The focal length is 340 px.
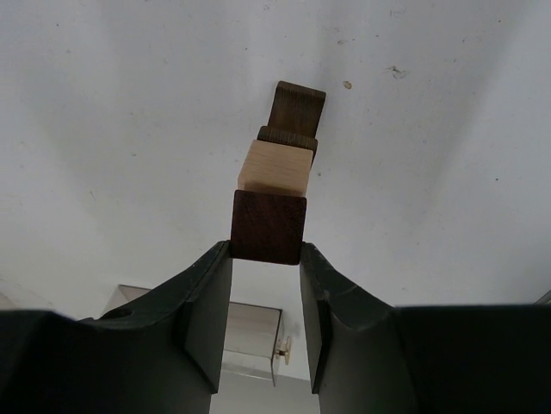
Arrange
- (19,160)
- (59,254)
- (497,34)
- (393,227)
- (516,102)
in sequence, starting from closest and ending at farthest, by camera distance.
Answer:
(497,34), (516,102), (393,227), (19,160), (59,254)

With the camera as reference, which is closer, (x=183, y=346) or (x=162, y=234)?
(x=183, y=346)

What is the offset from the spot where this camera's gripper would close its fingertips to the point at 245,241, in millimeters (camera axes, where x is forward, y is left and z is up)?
(-7, 8, 4)

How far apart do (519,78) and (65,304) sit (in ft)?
2.040

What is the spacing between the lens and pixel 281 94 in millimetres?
199

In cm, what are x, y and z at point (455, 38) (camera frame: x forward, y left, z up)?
(16.8, -8.9, 8.7)

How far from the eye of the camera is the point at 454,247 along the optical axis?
0.914 ft

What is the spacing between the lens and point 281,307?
0.405 m

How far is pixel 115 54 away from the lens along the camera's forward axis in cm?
20.8

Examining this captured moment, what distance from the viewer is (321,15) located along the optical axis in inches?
6.76

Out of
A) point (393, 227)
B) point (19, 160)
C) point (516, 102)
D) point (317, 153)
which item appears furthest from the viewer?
point (19, 160)

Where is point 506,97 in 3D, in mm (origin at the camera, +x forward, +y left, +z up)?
(185, -127, 63)

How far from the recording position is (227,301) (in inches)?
5.35

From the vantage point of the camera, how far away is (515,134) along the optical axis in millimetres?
199

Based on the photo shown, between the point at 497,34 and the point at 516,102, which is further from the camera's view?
the point at 516,102

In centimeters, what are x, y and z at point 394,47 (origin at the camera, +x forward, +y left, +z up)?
(17.7, -6.2, 8.6)

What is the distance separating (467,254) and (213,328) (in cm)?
25.1

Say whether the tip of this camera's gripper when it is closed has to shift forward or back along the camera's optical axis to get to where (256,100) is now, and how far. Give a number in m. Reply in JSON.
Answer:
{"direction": "forward", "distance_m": 0.064}

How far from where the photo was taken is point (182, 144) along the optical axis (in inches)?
9.85

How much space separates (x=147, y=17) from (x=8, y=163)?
21.6 centimetres

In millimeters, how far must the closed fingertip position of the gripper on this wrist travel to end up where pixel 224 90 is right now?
116

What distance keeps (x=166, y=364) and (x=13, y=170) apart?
33.8 centimetres

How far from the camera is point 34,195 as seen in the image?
1.086 ft

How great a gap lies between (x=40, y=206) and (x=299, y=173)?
318 mm

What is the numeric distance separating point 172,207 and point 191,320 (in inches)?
9.41

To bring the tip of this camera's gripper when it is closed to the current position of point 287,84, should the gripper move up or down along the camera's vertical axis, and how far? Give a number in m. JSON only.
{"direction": "up", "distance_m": 0.092}

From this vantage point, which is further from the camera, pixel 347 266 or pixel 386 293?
pixel 386 293
